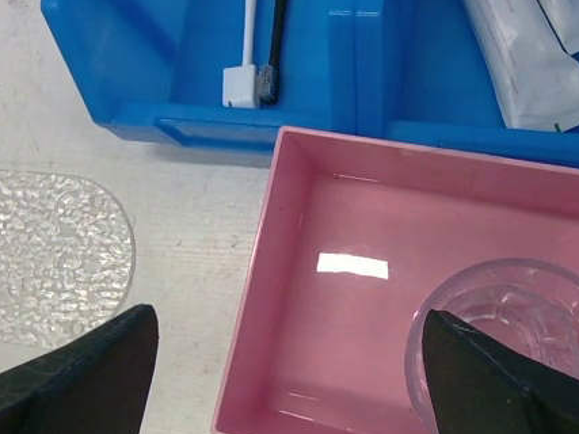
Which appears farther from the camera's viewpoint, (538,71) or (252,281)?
(538,71)

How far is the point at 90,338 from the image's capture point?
115 millimetres

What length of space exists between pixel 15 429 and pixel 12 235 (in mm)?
335

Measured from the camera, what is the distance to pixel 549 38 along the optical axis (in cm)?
28.6

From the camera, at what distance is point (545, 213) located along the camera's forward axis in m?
0.29

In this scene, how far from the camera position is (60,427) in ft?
0.28

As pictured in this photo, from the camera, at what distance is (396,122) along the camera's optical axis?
0.26 metres

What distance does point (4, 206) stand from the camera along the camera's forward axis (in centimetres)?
37.7

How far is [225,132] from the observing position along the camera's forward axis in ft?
0.97

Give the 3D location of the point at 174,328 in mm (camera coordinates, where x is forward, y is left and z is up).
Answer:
(329, 72, -70)

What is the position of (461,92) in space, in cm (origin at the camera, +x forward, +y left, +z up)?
(31.2, -10.0, 7.2)

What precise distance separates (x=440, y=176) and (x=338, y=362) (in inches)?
4.59

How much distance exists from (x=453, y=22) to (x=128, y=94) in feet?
0.64

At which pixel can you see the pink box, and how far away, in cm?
(464,202), 29.9 cm

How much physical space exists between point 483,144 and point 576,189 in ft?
0.15

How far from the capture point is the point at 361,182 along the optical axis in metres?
0.32

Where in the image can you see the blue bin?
(126, 41)

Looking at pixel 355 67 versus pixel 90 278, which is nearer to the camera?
pixel 355 67

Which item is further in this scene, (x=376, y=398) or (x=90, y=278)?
(x=90, y=278)
